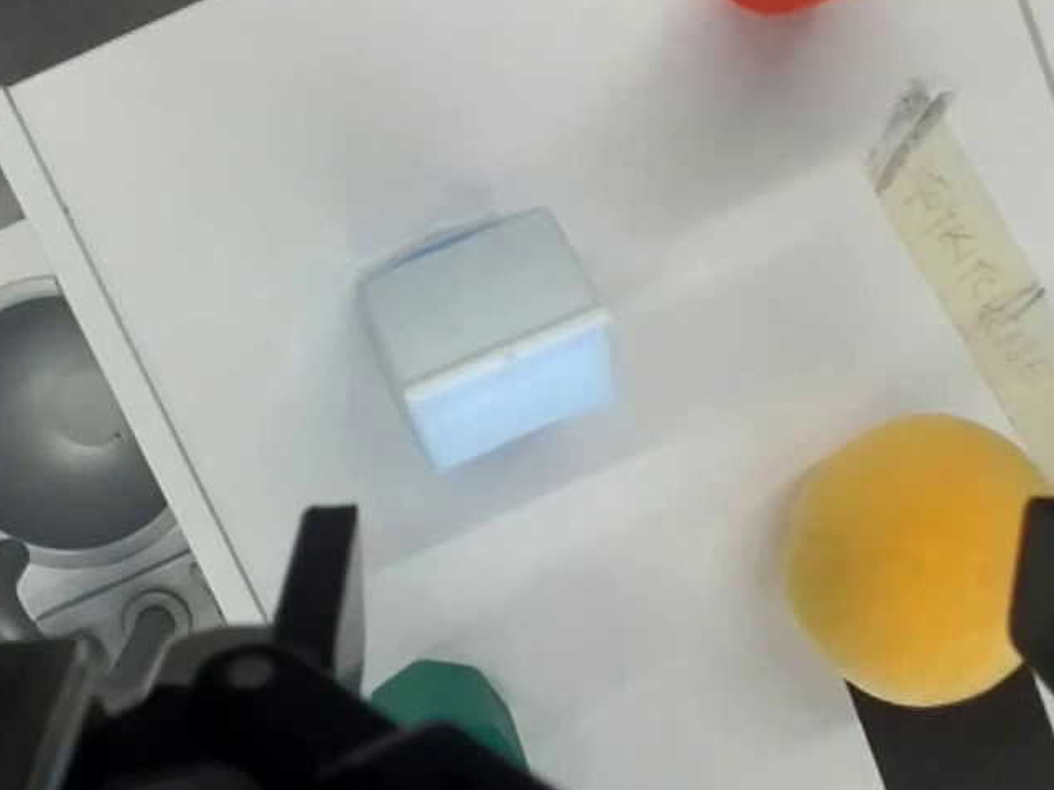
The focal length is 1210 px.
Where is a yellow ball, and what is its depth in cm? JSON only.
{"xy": [913, 501], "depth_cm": 26.4}
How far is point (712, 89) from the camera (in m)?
0.303
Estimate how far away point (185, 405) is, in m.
0.305
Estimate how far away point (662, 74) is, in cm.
30.2
